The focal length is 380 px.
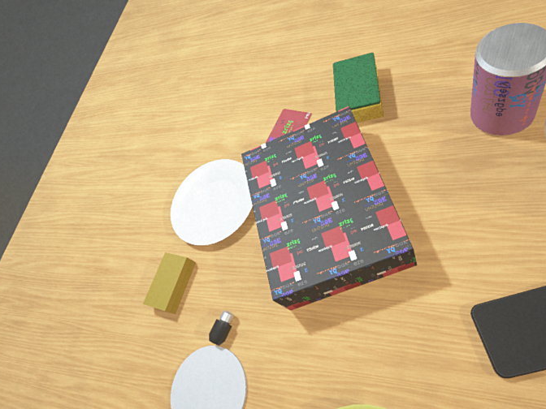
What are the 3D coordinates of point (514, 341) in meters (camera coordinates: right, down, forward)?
(0.233, 0.132, 0.347)

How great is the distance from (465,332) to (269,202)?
0.26m

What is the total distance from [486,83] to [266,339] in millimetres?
383

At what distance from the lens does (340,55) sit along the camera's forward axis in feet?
2.02

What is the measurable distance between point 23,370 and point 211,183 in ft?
1.26

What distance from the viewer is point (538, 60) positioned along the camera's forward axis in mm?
354

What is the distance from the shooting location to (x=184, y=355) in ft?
1.61

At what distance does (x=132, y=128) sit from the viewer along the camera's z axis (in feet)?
2.43

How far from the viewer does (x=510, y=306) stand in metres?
0.36

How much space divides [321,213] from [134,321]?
1.022ft

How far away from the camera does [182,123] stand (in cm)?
69.2

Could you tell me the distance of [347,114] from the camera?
19.02 inches

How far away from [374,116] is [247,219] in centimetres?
23.3

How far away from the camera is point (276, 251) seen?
0.44 metres

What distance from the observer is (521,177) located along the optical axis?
0.42 meters

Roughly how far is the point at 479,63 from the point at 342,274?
0.872 feet

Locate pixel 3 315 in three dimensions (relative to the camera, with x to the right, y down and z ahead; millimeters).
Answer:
(-437, 181, 649)

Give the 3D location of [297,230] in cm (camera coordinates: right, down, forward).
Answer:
(2.9, 3.0, 43.7)
